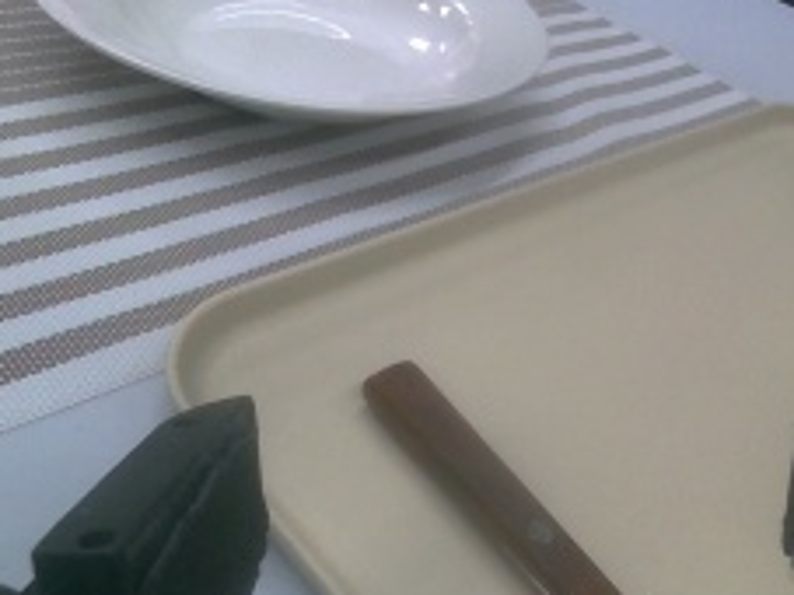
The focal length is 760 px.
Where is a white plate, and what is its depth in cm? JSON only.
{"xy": [309, 47], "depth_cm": 34.9}
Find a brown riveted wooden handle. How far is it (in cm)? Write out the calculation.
Location: (403, 393)
Edge pixels: (497, 538), (538, 500)
Apparent span = √((538 - 497)² + (538 - 500)²) = 56 px
Actual span ≈ 1.4 cm
Depth = focal length · actual span / apparent span = 760 · 1.4 / 56 = 19.0 cm
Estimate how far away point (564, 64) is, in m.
0.409
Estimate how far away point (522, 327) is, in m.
0.243
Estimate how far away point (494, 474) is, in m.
0.187
